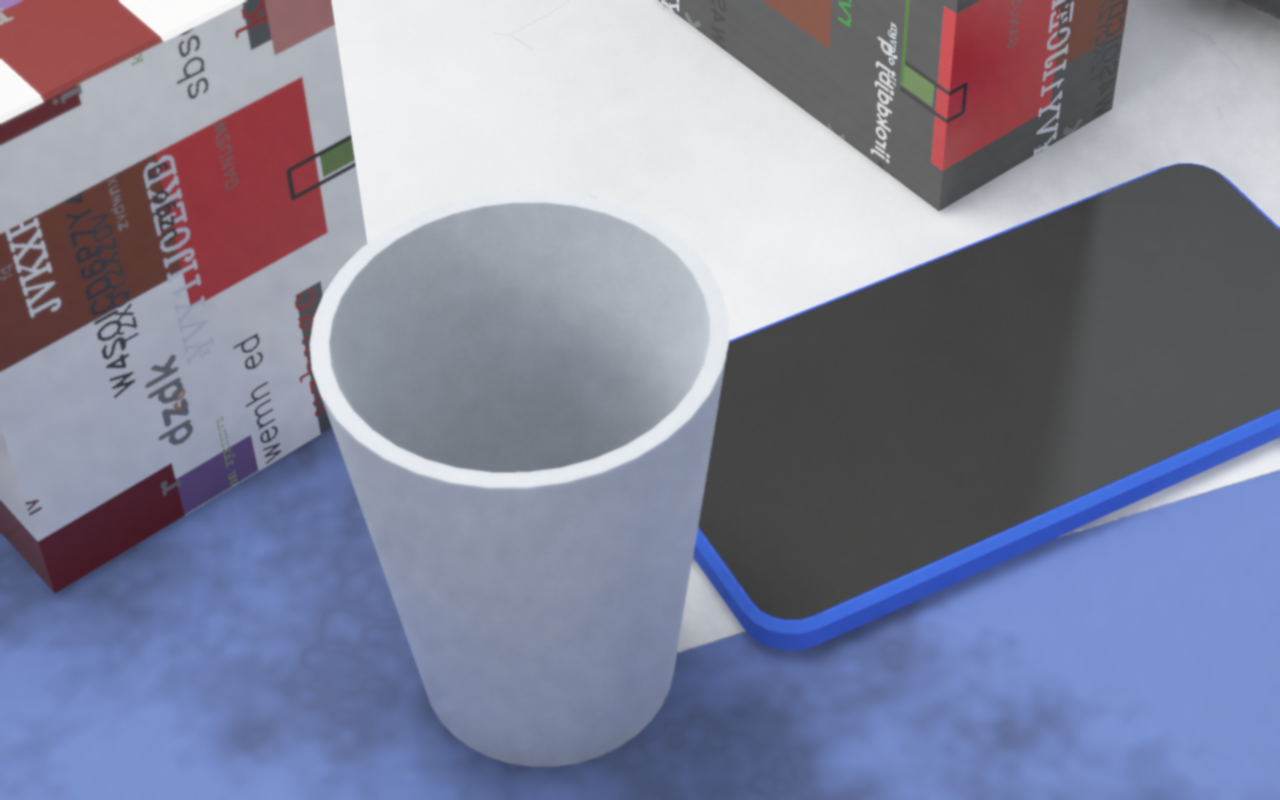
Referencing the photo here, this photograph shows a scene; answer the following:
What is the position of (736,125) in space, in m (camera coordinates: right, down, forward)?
(0.022, -0.064, 0.558)

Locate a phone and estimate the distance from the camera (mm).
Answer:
(989,402), 485 mm

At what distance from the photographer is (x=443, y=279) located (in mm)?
415

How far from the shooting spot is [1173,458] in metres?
0.474

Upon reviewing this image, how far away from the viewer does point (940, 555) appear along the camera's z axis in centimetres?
45.8

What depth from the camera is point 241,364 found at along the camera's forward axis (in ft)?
1.527

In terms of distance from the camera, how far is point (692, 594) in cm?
46.4

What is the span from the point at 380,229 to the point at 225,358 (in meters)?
0.084

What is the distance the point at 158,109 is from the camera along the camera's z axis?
1.359 ft

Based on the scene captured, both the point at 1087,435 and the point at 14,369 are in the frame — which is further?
the point at 1087,435

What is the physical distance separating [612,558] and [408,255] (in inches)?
2.52

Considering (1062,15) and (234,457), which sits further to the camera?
(1062,15)

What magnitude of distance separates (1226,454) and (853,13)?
0.416 ft

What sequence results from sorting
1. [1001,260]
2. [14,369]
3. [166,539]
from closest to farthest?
[14,369] → [166,539] → [1001,260]

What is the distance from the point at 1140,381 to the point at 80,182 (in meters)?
0.214

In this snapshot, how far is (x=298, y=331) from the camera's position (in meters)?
0.471

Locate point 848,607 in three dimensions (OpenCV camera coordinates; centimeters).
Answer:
(3.9, 3.9, 45.1)

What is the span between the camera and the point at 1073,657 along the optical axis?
0.451 metres
